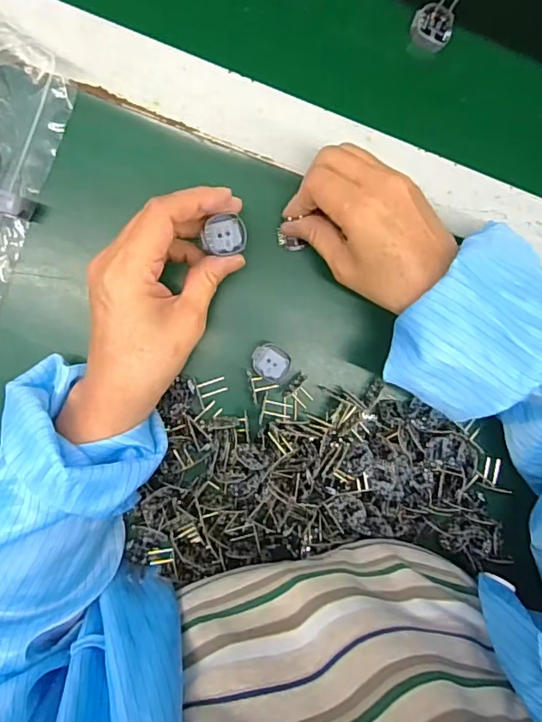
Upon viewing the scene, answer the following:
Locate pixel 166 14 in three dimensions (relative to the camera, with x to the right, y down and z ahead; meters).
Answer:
(-0.075, -0.248, 0.379)

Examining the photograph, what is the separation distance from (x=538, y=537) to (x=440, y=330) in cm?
17.5

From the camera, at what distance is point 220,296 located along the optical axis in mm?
384

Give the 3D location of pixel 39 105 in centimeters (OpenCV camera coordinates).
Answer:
(-15.3, -16.9, 35.1)

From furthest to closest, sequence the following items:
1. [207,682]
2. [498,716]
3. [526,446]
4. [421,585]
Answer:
1. [526,446]
2. [421,585]
3. [207,682]
4. [498,716]

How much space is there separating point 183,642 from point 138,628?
0.03 meters

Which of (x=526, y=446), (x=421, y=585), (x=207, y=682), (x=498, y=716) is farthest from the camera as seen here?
(x=526, y=446)

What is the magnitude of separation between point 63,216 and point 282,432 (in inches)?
8.38

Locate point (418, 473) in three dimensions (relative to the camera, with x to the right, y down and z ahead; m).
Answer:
(0.105, 0.080, 0.377)

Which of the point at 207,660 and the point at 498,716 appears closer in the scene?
the point at 498,716

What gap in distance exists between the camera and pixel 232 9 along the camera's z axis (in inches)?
14.82

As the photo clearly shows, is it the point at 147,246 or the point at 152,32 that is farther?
the point at 152,32

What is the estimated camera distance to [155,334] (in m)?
0.29

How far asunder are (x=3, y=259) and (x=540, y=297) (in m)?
0.34

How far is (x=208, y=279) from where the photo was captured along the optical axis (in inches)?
12.75

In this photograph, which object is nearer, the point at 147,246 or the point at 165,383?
the point at 147,246

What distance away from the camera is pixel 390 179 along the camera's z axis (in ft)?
1.01

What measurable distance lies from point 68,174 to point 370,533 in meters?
0.33

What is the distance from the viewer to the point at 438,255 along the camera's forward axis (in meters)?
0.32

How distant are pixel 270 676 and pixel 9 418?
20.6 centimetres

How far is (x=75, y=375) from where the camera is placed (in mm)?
337

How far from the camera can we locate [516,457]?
374 millimetres

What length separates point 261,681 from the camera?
0.923ft
